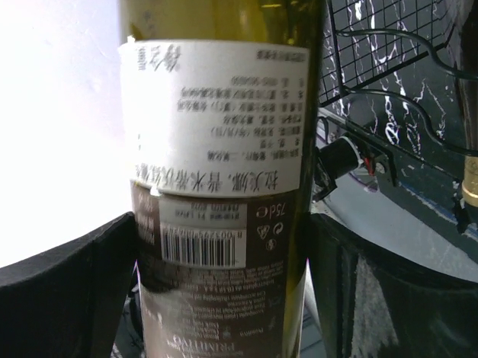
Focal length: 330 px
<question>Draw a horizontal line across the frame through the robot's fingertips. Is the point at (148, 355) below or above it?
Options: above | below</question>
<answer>below</answer>
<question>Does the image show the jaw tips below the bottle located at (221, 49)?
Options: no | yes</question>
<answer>yes</answer>
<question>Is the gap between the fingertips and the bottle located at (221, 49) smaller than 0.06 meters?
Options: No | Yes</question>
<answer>No</answer>
